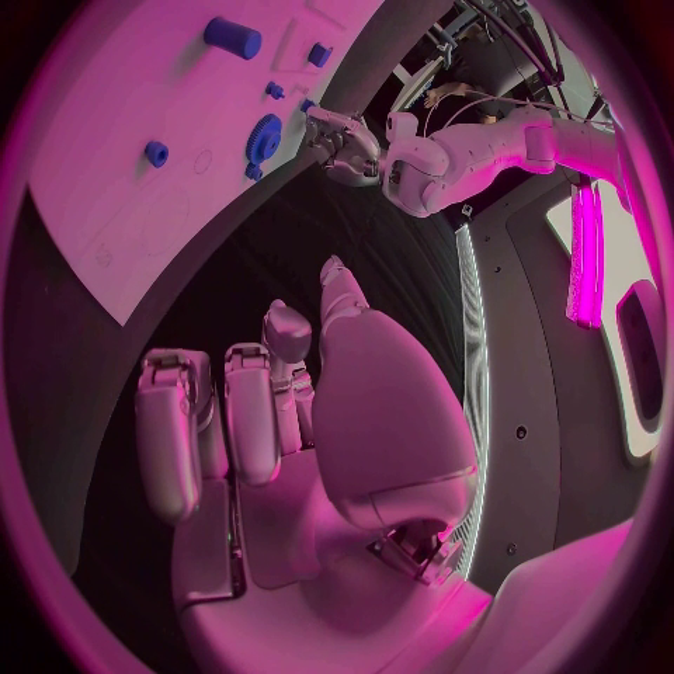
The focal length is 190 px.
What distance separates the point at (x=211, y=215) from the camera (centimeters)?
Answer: 20.7
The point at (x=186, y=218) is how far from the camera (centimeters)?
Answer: 16.1
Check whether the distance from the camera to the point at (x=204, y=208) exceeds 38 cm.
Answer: no
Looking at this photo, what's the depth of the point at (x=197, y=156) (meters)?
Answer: 0.119
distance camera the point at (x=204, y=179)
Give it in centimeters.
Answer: 14.9
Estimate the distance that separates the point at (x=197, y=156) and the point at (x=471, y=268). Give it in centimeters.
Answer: 255.5
